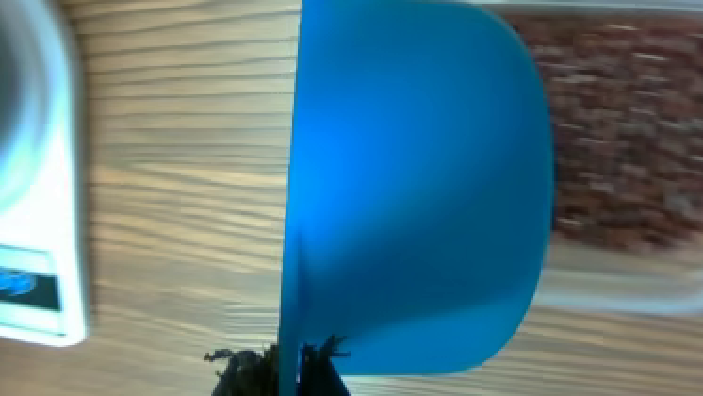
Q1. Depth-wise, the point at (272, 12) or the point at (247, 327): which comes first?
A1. point at (272, 12)

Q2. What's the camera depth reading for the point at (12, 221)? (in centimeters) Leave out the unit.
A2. 31.3

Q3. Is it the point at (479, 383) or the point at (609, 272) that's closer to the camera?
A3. point at (609, 272)

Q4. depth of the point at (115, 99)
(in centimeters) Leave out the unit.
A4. 31.0

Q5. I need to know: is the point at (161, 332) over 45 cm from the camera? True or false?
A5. false

